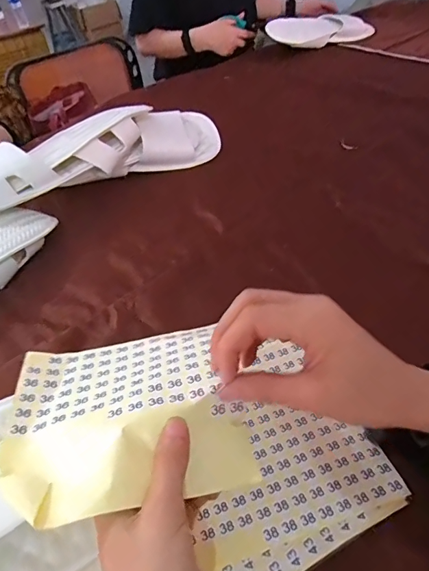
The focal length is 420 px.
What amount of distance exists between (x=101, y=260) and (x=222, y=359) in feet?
1.142

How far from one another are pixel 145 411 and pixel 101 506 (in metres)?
0.061

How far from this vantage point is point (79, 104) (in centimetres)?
124.8

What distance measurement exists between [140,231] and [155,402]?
0.351m

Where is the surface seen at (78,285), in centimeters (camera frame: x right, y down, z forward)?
(-16.7, 0.1, 51.7)

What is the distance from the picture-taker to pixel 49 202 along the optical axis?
0.660 m

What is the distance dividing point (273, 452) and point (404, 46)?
51.03 inches

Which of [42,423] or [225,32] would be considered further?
[225,32]

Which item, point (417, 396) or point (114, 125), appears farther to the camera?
point (114, 125)

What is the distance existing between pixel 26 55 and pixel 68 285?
218.5 cm

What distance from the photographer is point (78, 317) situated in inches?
18.45

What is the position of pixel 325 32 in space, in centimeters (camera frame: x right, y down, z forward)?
(27.4, -62.6, 104.1)

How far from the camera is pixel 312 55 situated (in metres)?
1.079

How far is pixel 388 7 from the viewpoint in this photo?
1163mm

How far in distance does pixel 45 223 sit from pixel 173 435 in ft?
1.364

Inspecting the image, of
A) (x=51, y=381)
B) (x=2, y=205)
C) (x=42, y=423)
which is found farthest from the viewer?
(x=2, y=205)

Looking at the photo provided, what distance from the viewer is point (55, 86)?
4.349 feet

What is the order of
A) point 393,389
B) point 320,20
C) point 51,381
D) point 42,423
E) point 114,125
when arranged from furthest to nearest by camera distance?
point 320,20 → point 114,125 → point 51,381 → point 42,423 → point 393,389

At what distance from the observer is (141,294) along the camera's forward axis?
49.0cm

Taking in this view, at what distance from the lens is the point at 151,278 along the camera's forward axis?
0.515 metres

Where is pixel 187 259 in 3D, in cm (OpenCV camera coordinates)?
(-3.5, -3.4, 53.7)

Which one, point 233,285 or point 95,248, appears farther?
point 95,248

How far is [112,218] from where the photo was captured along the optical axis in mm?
619
